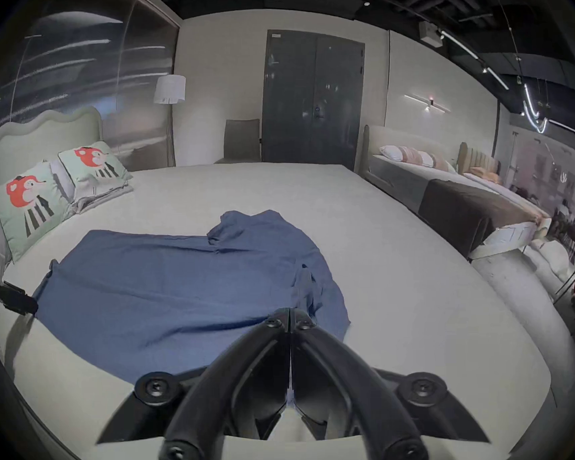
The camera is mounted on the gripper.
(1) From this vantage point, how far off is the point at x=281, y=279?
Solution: Estimated at 28.9 centimeters.
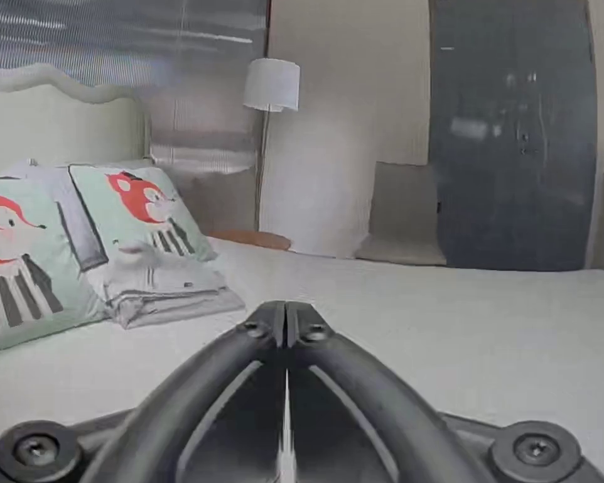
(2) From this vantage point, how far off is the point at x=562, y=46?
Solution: Estimated at 205.3 centimeters.
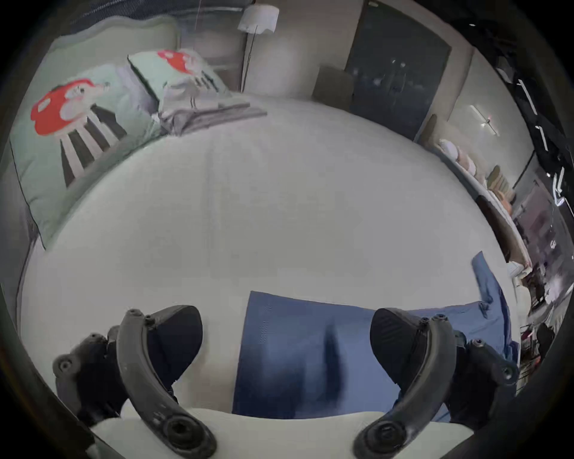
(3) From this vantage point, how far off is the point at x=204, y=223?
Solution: Estimated at 18.8 centimeters.
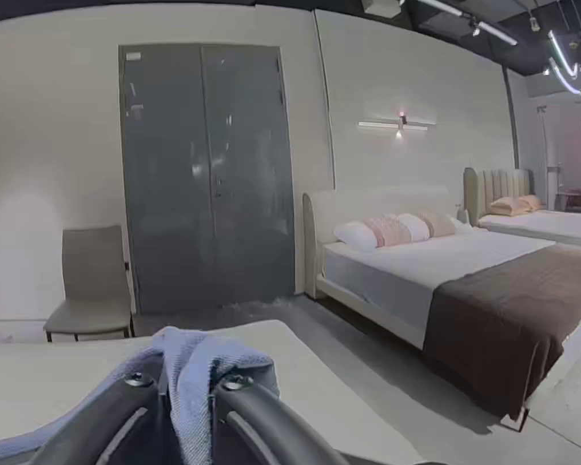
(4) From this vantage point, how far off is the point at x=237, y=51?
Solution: Estimated at 258.1 centimeters.
